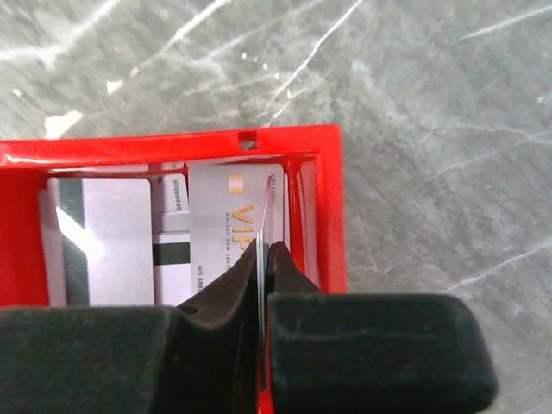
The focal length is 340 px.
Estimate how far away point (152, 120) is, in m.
0.194
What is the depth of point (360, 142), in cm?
20.8
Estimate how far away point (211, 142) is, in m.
0.124
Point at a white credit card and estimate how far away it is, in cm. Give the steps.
Position in the image: (104, 213)
Edges: (62, 243), (151, 240)
Size in the image = sqrt((151 - 62)^2 + (243 - 240)^2) = 89 px
Actual size ≈ 4.8 cm
Distance = focal length * actual size / size in the image = 340 * 4.8 / 89 = 18.3 cm
